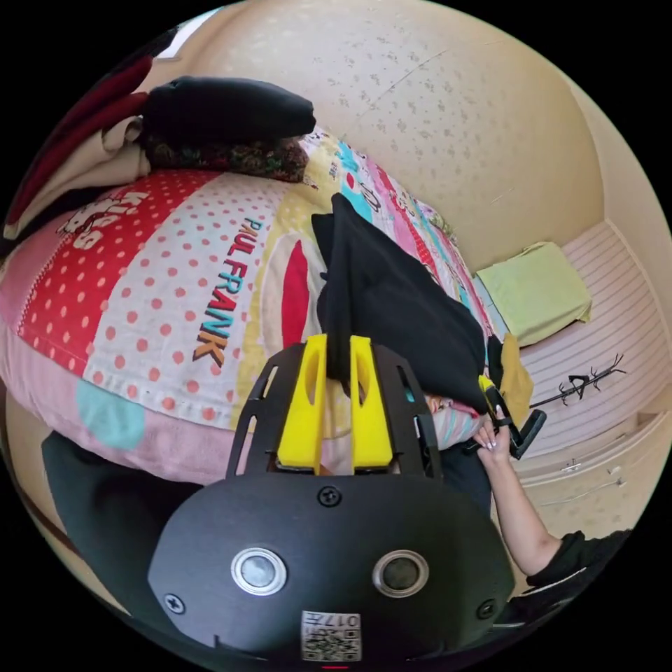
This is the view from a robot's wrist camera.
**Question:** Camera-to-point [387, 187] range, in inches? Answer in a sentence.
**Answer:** That's 41.9 in.

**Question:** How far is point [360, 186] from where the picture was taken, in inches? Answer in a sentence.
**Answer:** It's about 24.7 in away.

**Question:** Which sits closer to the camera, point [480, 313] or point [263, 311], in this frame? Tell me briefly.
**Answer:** Point [263, 311], by the look of it.

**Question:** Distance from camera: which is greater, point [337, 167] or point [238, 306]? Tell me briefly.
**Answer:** point [337, 167]

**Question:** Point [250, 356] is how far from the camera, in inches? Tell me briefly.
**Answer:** Estimated at 6.7 in.

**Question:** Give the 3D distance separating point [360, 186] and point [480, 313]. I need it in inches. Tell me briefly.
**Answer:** Straight line: 40.9 in.

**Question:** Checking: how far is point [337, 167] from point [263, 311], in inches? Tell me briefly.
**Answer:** Approximately 29.0 in.

